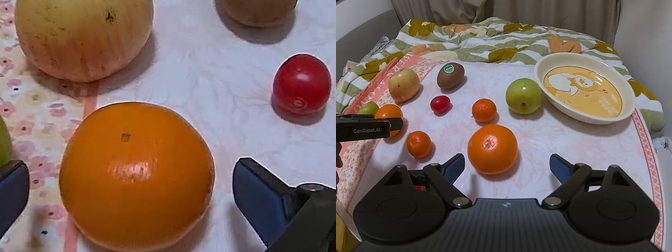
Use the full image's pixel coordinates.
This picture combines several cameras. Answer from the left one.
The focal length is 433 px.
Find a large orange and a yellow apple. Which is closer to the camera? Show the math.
Large orange: at (137, 175), depth ~ 14.3 cm
Yellow apple: at (84, 12), depth ~ 19.2 cm
Compare the depths: 14.3 < 19.2
Closer: large orange
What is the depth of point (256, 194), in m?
0.127
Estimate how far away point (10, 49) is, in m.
0.245
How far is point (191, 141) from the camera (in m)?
0.154
